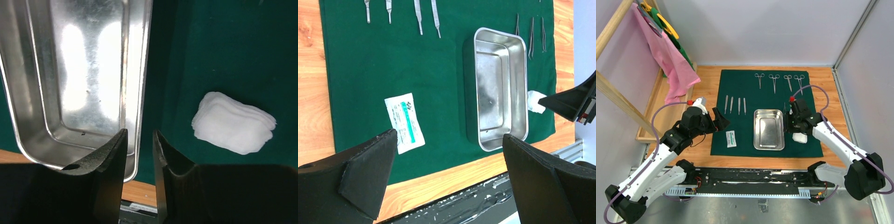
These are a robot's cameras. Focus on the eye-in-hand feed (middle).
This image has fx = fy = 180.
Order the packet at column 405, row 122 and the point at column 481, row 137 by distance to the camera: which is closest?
packet at column 405, row 122

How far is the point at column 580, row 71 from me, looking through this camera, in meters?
0.697

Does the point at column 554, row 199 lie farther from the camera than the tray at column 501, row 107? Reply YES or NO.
NO

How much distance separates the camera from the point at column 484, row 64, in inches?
15.9

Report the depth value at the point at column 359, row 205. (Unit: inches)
3.5

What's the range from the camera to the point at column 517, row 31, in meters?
0.463

